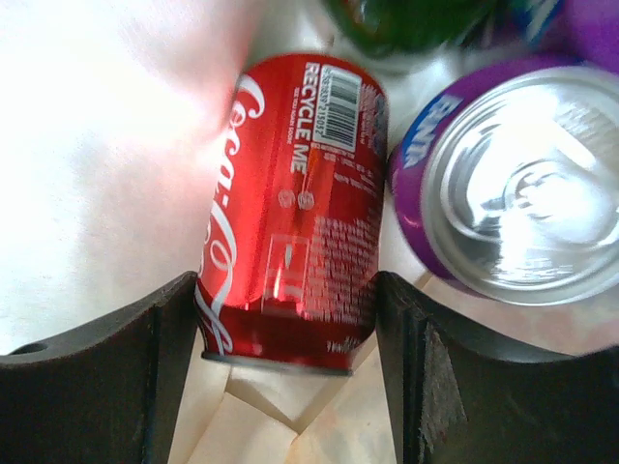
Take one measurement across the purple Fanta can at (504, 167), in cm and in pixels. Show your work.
True span ≈ 6.0 cm
Edge pixels: (504, 63), (504, 301)
Span in pixels = 301 - 63 = 238 px
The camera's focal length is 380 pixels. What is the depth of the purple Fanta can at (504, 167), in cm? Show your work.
Depth = focal length · true span / span in pixels = 380 · 6.0 / 238 = 9.6 cm
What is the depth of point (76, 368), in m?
0.06
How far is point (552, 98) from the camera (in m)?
0.09
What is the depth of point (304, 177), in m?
0.12
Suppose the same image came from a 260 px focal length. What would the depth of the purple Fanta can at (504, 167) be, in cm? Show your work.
Depth = focal length · true span / span in pixels = 260 · 6.0 / 238 = 6.6 cm
